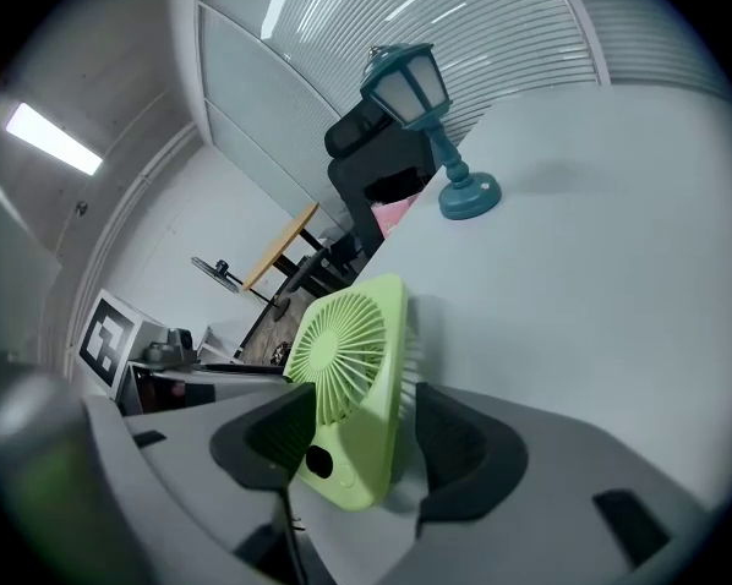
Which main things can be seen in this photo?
Small green fan, teal lamp, white table, black chair, wooden-topped table, gripper, ceiling light
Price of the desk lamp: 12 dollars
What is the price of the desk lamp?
12 dollars
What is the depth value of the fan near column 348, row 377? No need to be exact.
Maybe 0.11 m.
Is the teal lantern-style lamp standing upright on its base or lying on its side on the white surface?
It is standing upright on its base.
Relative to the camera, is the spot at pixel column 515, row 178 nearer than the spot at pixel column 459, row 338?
No
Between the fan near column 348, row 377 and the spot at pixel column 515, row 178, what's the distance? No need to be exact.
About 0.27 m.
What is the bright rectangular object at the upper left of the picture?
A ceiling light
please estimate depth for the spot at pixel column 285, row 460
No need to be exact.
Roughly 0.06 m from the viewpoint.
